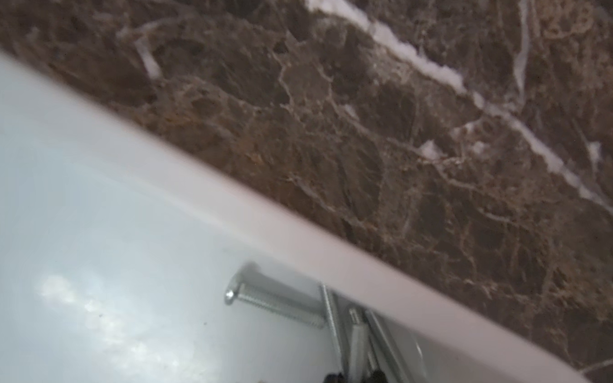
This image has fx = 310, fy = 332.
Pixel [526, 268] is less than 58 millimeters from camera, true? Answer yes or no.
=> no
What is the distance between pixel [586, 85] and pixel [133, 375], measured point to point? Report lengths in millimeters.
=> 190 millimeters
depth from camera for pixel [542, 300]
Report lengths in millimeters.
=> 111 millimeters
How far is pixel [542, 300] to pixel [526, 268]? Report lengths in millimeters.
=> 16 millimeters
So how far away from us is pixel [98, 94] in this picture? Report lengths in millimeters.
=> 102 millimeters
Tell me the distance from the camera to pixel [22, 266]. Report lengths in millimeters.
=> 100 millimeters
